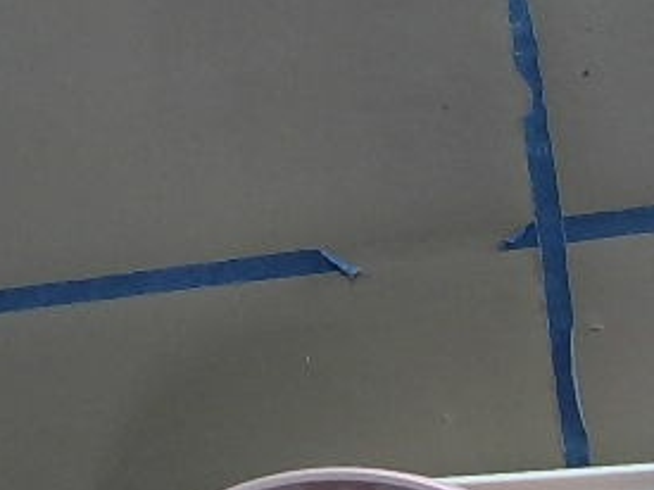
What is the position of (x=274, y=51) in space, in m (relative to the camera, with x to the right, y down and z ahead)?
(-0.021, -0.079, 0.444)

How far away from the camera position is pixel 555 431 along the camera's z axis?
0.410 m

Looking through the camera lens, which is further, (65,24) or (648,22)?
(65,24)

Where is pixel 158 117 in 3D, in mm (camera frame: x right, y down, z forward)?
(-69, -53, 457)

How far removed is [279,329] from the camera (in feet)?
1.446

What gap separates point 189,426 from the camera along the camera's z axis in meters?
0.450

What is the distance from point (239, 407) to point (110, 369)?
5.7 centimetres

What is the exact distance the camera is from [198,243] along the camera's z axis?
1.479ft

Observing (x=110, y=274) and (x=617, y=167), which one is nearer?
(x=617, y=167)

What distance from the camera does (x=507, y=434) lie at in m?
0.415

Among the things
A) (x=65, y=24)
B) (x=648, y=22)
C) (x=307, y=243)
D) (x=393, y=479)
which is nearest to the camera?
(x=393, y=479)

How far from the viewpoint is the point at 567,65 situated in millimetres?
412

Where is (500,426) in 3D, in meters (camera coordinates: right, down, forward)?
(0.066, 0.068, 0.416)

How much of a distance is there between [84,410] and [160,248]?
0.074 m

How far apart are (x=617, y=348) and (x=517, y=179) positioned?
73 millimetres

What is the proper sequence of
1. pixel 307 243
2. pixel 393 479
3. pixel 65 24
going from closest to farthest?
pixel 393 479 < pixel 307 243 < pixel 65 24

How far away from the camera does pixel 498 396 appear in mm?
416

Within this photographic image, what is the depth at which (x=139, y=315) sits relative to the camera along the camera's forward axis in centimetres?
45.7

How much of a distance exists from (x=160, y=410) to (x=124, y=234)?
73 mm

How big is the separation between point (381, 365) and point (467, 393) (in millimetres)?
35

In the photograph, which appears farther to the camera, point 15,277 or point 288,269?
point 15,277

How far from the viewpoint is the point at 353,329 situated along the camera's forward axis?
43.2cm

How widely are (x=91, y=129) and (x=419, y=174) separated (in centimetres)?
14.1
